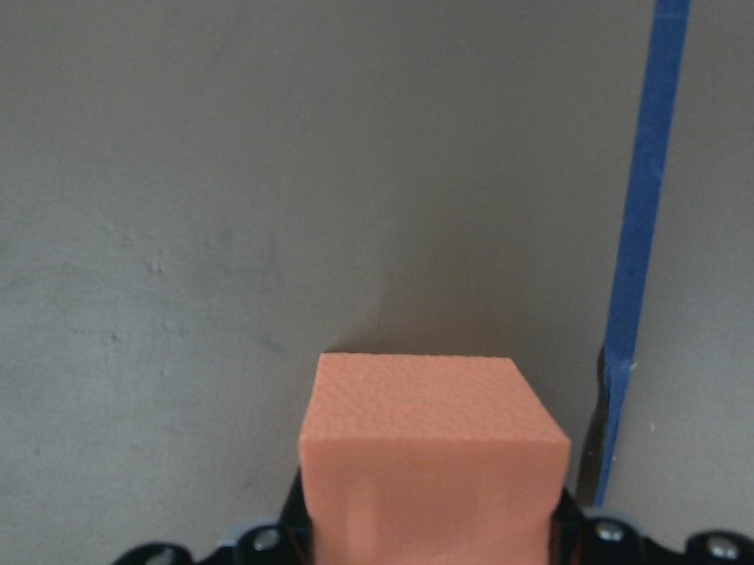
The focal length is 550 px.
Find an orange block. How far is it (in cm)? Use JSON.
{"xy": [436, 456], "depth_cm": 11.1}
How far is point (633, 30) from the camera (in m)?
0.152
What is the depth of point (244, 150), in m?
0.159
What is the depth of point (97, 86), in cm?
15.6
